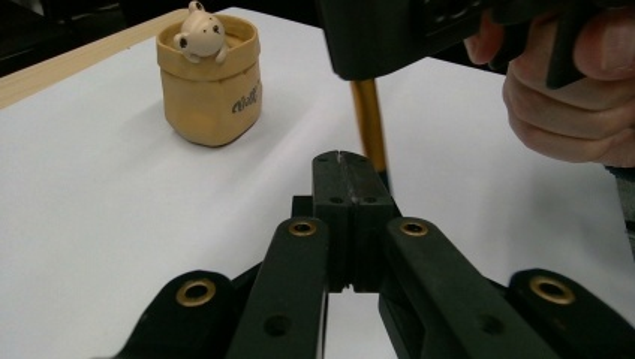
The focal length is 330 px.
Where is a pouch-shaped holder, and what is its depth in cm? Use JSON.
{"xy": [213, 91], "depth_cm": 23.4}
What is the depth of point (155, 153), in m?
0.26
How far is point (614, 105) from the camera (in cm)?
12.2
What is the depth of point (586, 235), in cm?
23.5
